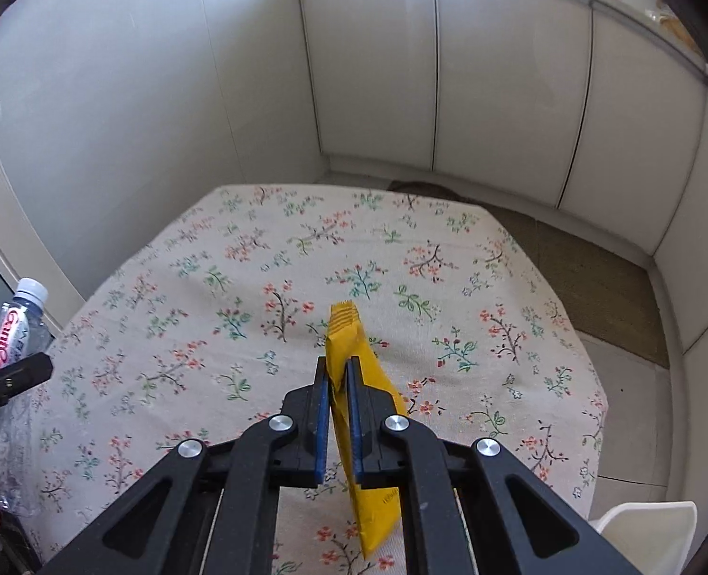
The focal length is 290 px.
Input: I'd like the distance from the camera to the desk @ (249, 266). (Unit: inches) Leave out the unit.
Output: 11.5
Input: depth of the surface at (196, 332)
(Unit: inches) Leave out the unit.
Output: 9.9
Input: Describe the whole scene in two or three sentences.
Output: A black two-fingered gripper is at a yellow packet above a table covered with a white cloth printed with small red and green floral sprigs. A clear plastic bottle stands at the left edge and part of a white container shows at the bottom right. Pale panels line the background.
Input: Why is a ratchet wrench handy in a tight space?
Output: It can keep turning a nut or bolt with short back-and-forth swings, without being lifted off and refitted.
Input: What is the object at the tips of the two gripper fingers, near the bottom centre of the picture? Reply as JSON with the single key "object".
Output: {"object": "yellow packet"}
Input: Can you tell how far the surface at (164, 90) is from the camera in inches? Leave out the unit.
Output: 15.4
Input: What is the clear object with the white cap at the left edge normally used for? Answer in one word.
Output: Drinking
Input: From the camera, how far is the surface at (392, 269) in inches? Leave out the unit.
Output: 11.1
